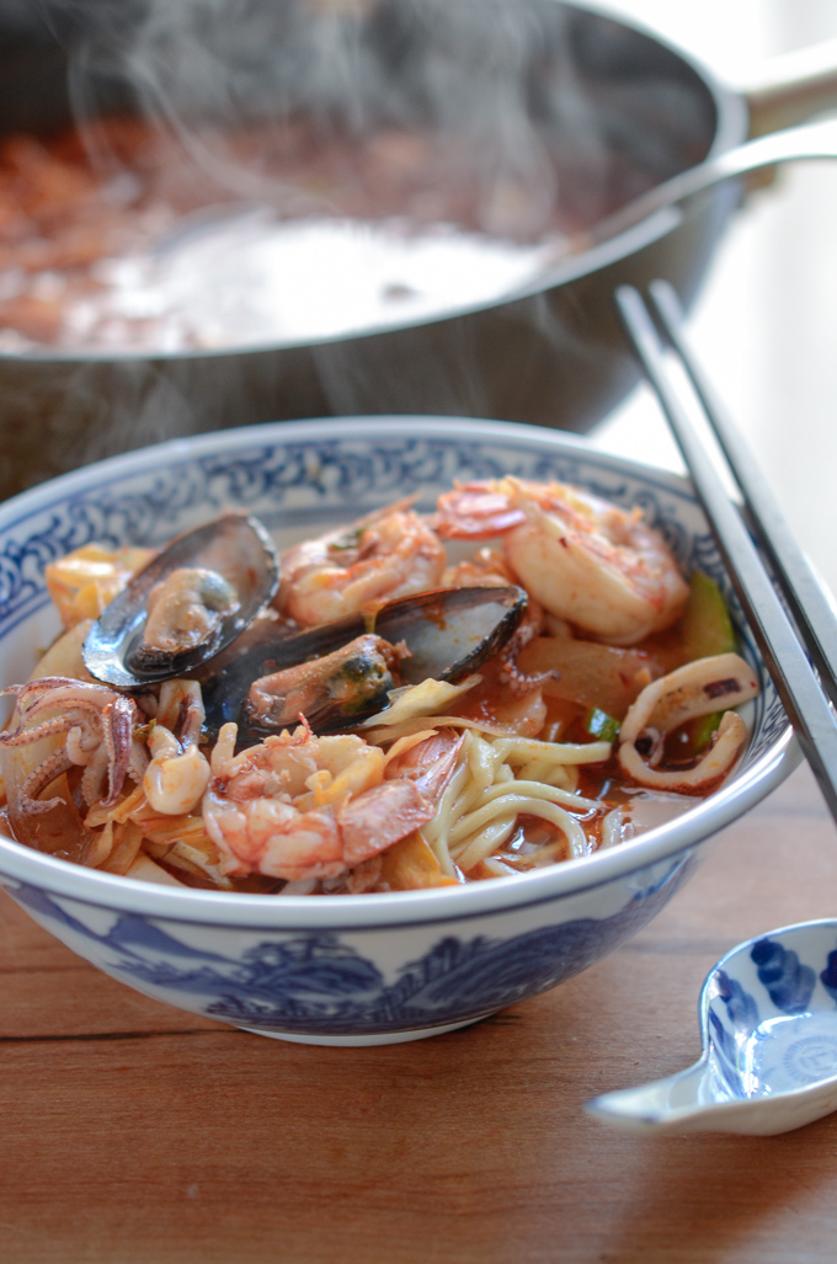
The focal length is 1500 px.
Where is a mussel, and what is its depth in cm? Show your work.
Position in the image: (363, 661)
Opposite edges: (206, 714), (524, 606)
Size in the image = √((524 - 206)² + (714 - 606)²) = 336 px
Actual size ≈ 7.8 cm
Distance from the camera = focal length × actual size / size in the image = 1500 × 7.8 / 336 = 34.8 cm
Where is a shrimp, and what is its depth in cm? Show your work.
Position in the image: (314, 803)
Opposite edges: (202, 812), (443, 790)
Size in the image = √((443 - 202)² + (812 - 790)²) = 242 px
Actual size ≈ 4.9 cm
Distance from the camera = focal length × actual size / size in the image = 1500 × 4.9 / 242 = 30.4 cm
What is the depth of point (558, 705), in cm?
36.2
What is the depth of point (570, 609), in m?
0.369
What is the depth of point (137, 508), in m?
0.419
